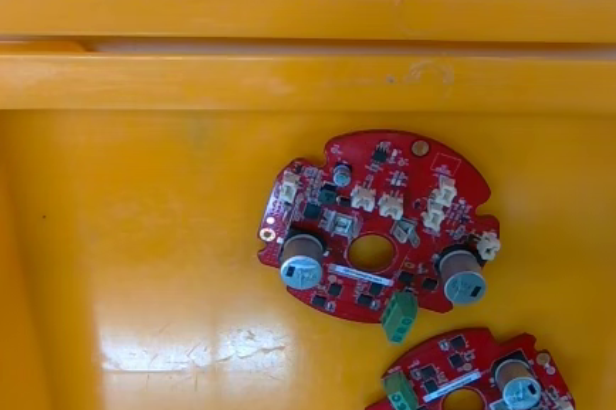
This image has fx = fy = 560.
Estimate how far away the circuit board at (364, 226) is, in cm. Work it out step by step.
Physical size ~ 9.4 cm
Edge pixels: (260, 226), (498, 226)
Size in pixels = 498 - 260 = 238 px
Distance from the camera = focal length * physical size / size in pixels = 560 * 9.4 / 238 = 22.1 cm
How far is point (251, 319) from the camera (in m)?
0.24
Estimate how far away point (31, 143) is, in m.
0.21
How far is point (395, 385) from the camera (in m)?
0.25
